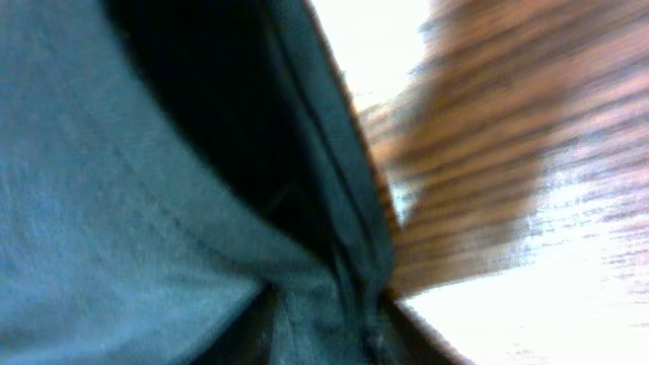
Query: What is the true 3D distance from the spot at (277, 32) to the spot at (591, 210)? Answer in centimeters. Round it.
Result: about 7 cm
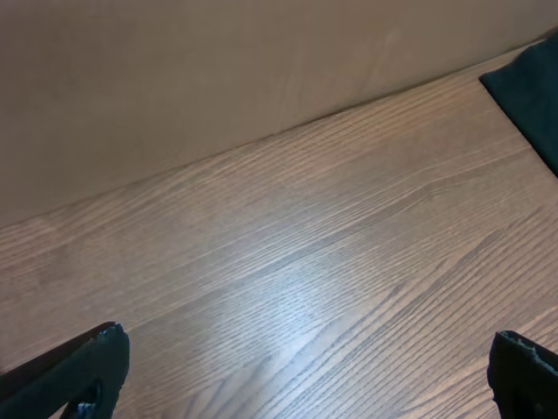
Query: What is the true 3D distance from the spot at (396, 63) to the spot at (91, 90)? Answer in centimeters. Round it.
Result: about 38 cm
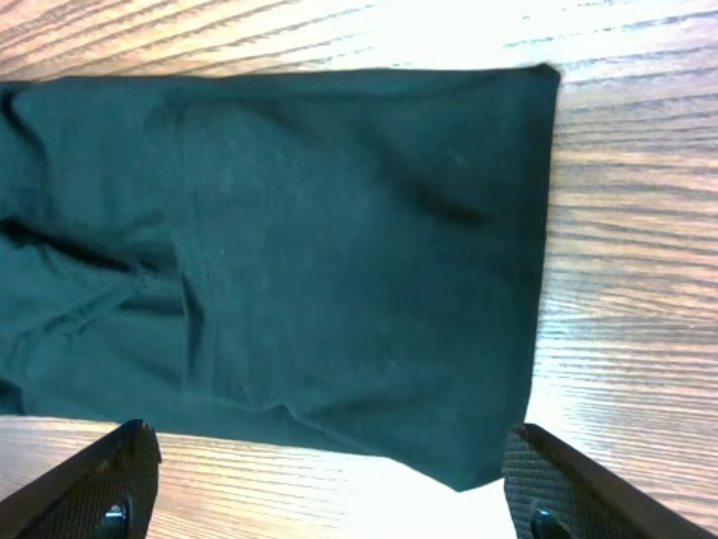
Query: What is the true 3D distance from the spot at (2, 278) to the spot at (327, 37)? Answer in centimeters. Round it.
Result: about 25 cm
